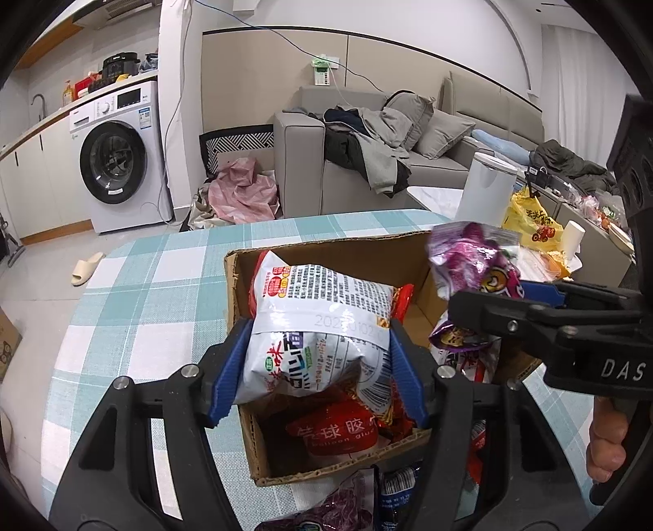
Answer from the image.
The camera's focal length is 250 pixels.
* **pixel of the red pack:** (338, 433)
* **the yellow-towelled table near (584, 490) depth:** No yellow-towelled table in view
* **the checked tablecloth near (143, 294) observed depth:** 0.33 metres
